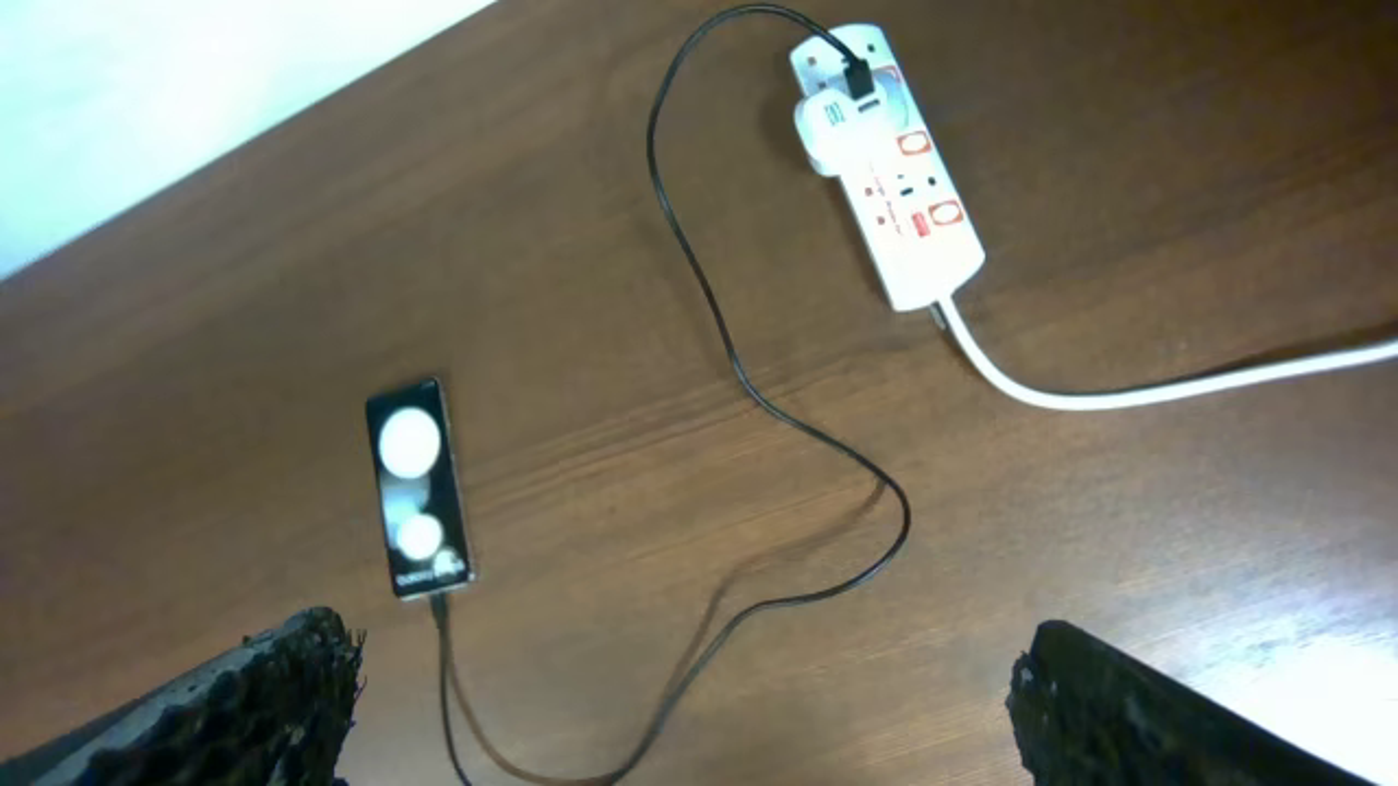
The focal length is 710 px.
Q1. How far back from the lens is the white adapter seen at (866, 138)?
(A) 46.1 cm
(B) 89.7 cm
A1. (A)

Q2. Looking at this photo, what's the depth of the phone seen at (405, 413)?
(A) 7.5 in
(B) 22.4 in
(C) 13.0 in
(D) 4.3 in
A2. (B)

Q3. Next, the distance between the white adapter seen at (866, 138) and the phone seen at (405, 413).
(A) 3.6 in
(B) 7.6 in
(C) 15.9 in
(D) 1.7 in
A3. (C)

